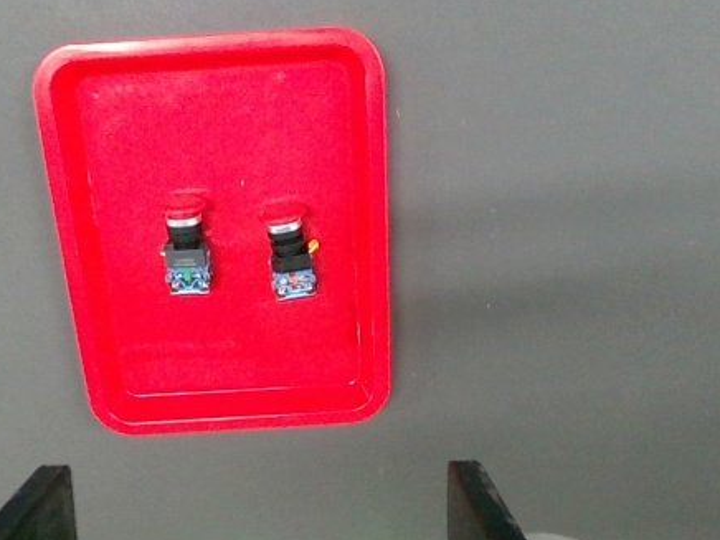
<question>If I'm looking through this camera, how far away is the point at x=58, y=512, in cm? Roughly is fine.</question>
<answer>About 14 cm.</answer>
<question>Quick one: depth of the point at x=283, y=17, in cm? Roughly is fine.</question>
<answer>Close to 49 cm.</answer>
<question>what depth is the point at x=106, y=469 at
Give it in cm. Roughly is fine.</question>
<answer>Estimated at 60 cm.</answer>
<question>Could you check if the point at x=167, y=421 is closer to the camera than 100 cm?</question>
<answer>yes</answer>
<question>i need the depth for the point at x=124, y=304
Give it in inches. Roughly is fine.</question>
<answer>It's about 22 in away.</answer>
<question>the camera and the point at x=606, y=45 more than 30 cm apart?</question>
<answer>yes</answer>
